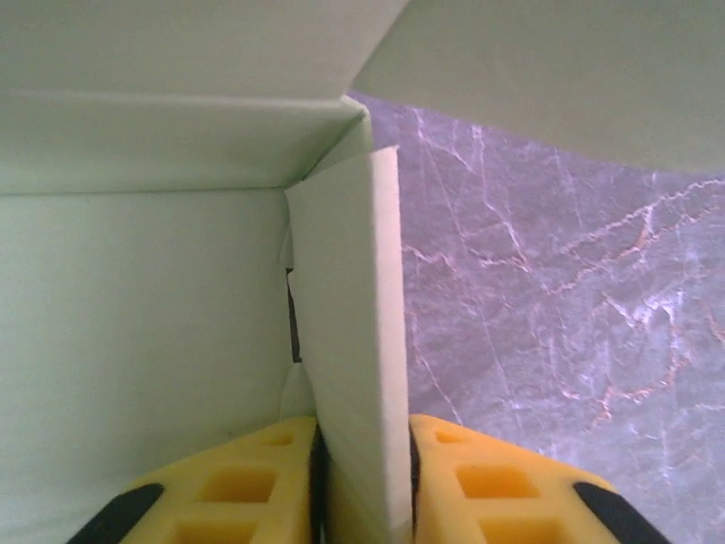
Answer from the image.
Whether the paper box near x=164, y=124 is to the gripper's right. no
